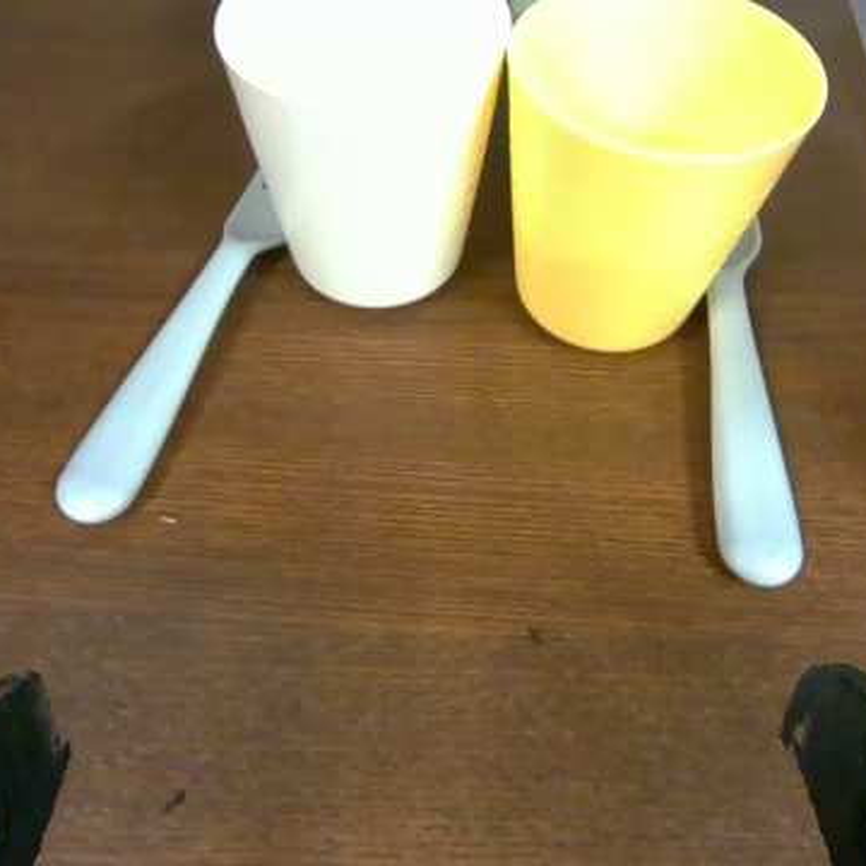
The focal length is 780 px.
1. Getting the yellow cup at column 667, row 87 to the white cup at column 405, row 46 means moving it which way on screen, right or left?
left
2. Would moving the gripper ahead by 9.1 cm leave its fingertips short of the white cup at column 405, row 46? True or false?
true
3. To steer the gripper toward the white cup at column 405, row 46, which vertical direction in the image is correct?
up
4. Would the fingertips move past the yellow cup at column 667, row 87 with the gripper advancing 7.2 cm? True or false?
false
